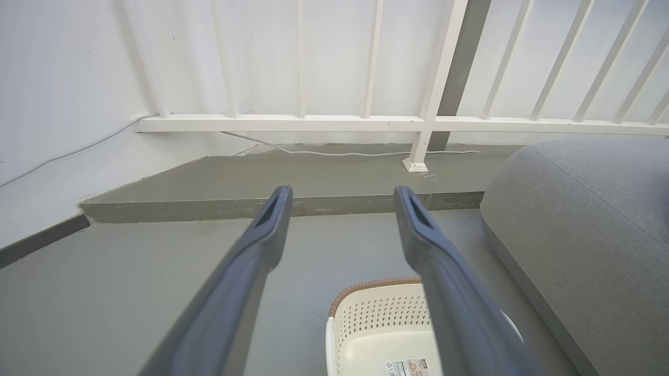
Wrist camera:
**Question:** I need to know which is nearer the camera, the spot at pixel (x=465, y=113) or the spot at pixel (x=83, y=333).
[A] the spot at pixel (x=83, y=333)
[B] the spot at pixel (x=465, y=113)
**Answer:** [A]

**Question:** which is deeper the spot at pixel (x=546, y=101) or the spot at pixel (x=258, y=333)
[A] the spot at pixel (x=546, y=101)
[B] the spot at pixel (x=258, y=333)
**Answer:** [A]

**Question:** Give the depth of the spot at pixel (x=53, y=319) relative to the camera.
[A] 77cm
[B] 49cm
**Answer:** [B]

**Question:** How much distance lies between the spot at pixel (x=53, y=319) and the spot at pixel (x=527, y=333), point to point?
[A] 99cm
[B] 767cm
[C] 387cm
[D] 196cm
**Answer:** [A]

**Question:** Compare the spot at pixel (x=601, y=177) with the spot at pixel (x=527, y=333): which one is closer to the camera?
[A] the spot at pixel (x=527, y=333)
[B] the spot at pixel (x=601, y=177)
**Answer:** [B]

